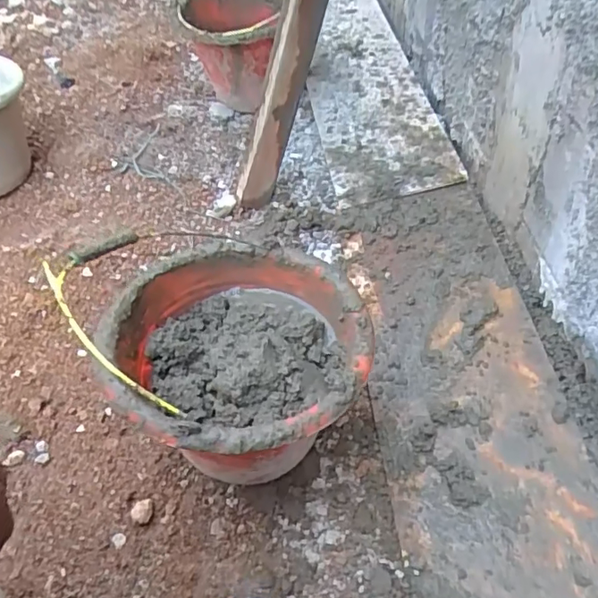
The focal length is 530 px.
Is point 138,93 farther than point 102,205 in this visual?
Yes

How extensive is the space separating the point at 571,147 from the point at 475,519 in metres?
0.481

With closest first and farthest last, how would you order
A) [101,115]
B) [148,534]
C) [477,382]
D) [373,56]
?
[148,534] < [477,382] < [101,115] < [373,56]

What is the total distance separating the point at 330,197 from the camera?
0.998 metres

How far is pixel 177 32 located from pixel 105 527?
121.4 centimetres

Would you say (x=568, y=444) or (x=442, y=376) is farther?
(x=442, y=376)

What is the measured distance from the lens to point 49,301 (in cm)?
86.2

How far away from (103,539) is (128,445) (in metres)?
0.111

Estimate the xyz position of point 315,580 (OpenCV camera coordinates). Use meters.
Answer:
(0.019, 0.318, 0.600)

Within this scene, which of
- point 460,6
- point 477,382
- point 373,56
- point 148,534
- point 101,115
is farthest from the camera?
point 373,56

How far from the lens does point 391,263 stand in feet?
2.855

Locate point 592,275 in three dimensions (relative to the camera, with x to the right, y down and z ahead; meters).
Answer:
(0.370, -0.029, 0.651)

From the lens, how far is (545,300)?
781mm

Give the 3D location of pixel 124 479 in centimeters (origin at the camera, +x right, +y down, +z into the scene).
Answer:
(-21.3, 22.2, 66.4)

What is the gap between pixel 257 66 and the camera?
114.8 centimetres

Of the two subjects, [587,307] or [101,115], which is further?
[101,115]

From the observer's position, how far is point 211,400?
57.8 cm

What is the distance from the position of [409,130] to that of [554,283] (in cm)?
49.2

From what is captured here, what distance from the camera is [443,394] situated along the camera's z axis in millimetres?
715

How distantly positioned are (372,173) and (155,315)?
538mm

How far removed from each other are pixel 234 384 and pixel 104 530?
0.841 feet

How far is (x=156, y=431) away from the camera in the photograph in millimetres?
499

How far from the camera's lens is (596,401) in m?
0.663
